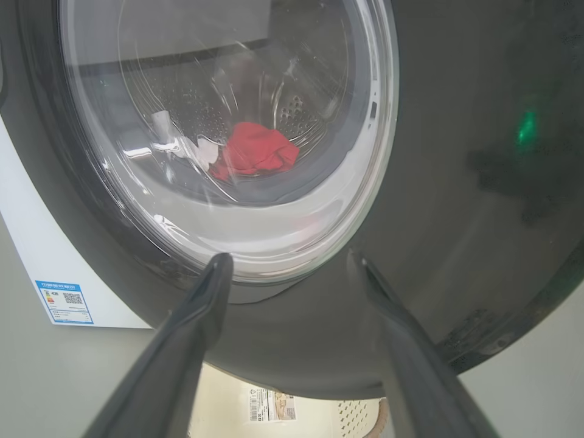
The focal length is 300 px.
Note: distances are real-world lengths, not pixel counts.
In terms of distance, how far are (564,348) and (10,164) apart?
3.809 ft

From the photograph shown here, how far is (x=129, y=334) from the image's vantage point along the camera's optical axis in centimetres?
54.7

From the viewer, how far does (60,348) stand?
50.1cm

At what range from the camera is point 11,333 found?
50.2 cm

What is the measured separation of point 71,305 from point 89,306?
0.094ft

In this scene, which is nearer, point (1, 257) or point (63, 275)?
point (63, 275)

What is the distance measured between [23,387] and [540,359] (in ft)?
3.41

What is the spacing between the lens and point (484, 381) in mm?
613

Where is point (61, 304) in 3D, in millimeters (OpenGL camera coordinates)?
(-390, -145, -484)

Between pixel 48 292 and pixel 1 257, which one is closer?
pixel 48 292

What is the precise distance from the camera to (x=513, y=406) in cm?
58.1

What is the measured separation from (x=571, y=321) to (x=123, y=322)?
3.698ft

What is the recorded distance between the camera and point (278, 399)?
0.50 meters

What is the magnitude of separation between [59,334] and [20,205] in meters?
0.28

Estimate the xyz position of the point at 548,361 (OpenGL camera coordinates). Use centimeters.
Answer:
(60.3, -33.7, -68.5)

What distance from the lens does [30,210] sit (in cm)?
37.6

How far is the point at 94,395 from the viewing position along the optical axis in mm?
455

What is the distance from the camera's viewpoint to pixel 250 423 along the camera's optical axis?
0.47 metres

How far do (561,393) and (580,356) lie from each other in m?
0.17

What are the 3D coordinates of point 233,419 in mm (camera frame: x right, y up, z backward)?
(-94, -318, -467)
